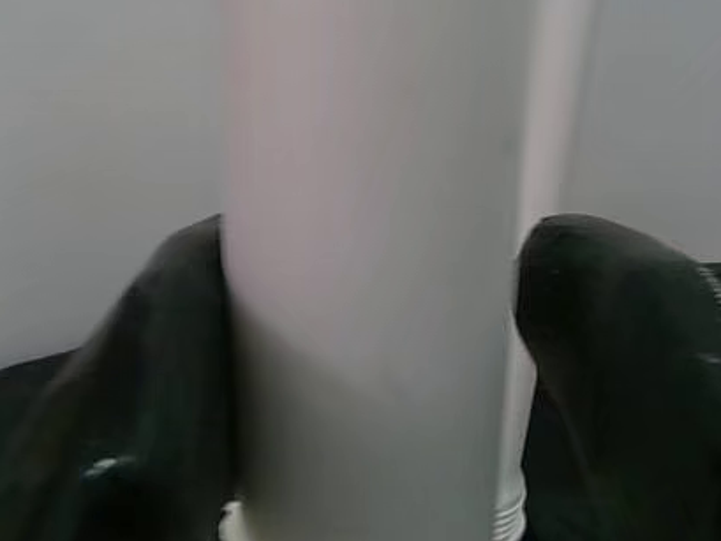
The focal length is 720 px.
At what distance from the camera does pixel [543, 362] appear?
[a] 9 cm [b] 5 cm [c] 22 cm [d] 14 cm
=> [a]
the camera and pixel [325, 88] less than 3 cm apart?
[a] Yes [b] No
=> [b]
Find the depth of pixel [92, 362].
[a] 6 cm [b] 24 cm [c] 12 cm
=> [a]
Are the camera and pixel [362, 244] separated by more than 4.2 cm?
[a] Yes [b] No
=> [a]
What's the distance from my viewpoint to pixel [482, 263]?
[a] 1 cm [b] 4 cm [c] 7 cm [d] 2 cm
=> [c]
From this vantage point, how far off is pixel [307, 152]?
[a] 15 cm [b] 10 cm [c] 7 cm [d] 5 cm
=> [c]
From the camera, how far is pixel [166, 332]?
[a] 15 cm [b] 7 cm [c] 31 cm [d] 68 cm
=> [b]
